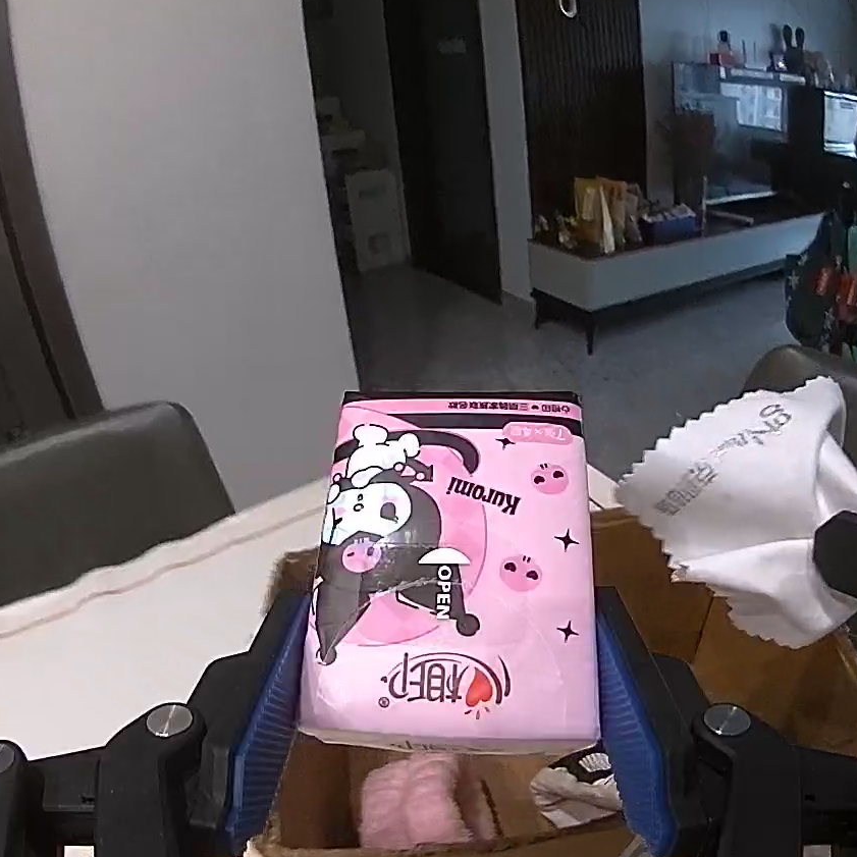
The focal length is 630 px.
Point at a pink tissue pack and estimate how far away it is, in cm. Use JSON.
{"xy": [450, 630], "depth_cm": 9.6}
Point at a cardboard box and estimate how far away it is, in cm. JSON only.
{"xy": [818, 694], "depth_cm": 21.6}
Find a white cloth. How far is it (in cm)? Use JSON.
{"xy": [739, 491], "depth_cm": 13.2}
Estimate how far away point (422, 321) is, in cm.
281.1
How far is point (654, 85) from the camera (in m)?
2.355
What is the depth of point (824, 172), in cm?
281.2
